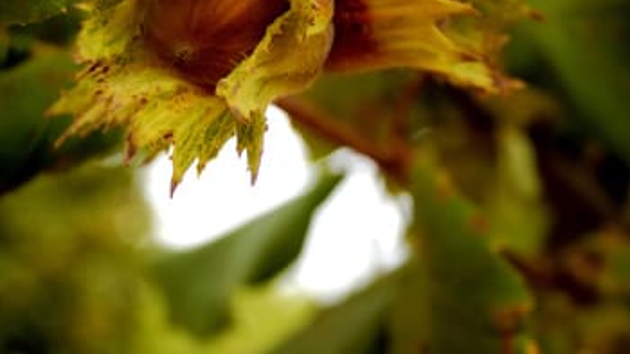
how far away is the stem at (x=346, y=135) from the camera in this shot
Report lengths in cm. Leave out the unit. 27.8
